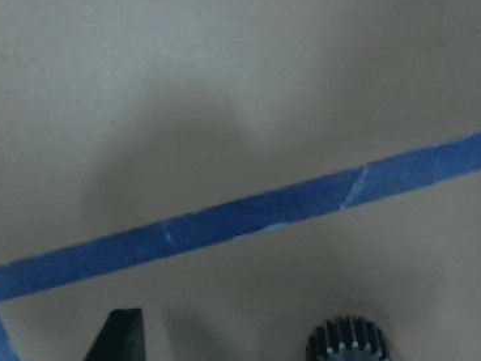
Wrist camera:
what in-plane offset gets the end effector aligned with the bearing gear at (348, 360) in the wrist cam view
Answer in centimeters.
About 0.5 cm to the right and 0.6 cm down.

depth of the bearing gear at (348, 360)
Answer in centimeters.
It's roughly 15.2 cm from the lens.

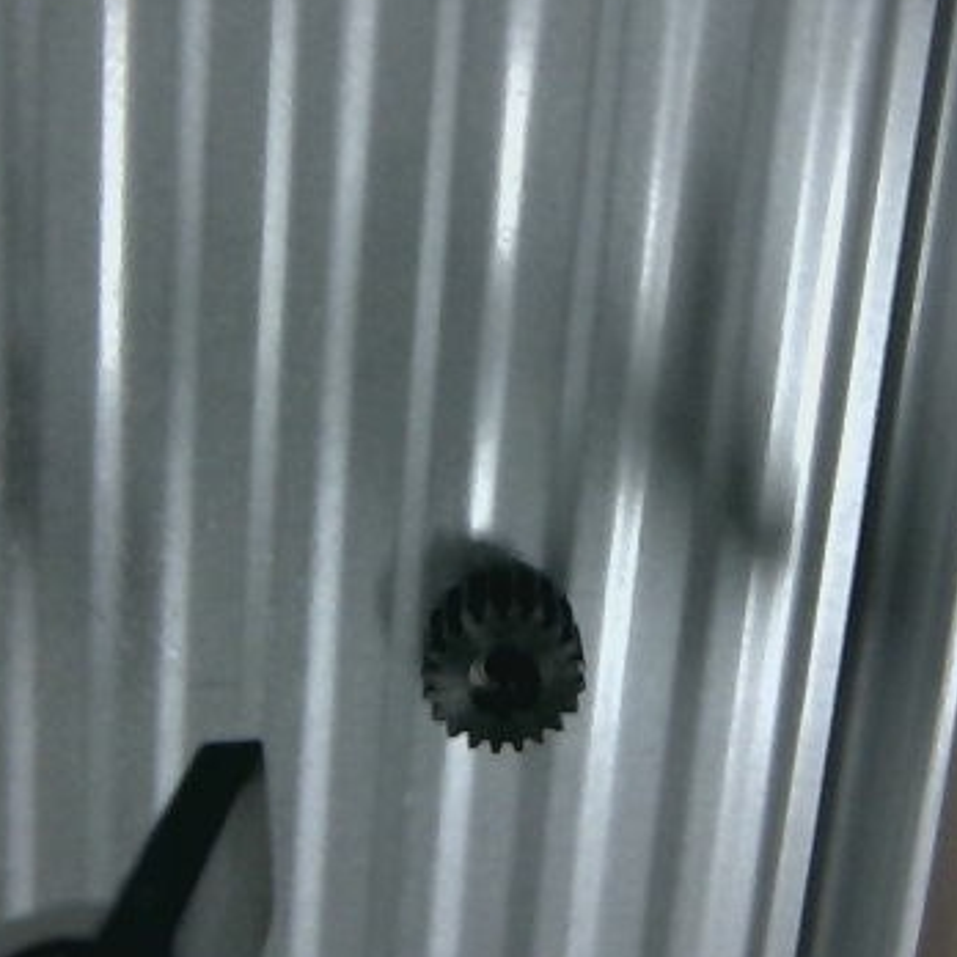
what in-plane offset gets the end effector aligned with the ribbed metal tray at (287, 130) in the wrist cam view
Answer in centimeters.
About 4.3 cm to the left and 7.9 cm up.

depth of the ribbed metal tray at (287, 130)
Answer in centimeters.
It's roughly 16.1 cm from the lens.

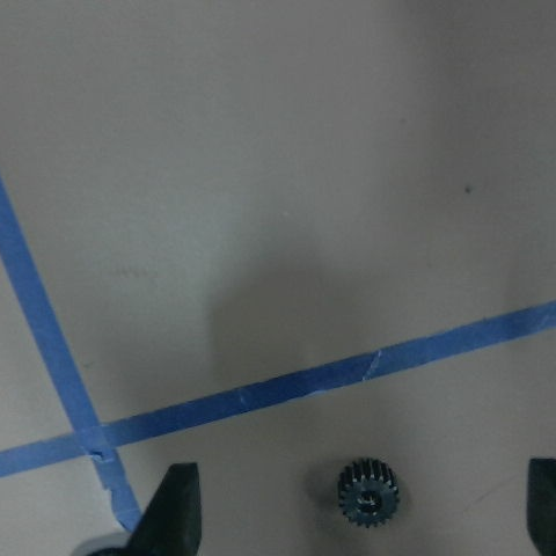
what in-plane offset gets the end effector aligned with the bearing gear at (367, 485) in the wrist cam view
Answer in centimeters.
About 0.5 cm to the right and 1.9 cm down.

depth of the bearing gear at (367, 485)
Answer in centimeters.
It's roughly 19.1 cm from the lens.

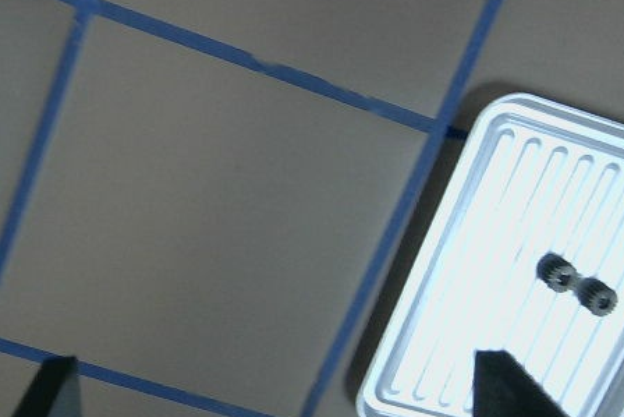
depth of the ribbed metal tray at (553, 177)
Answer in centimeters.
It's roughly 43.3 cm from the lens.

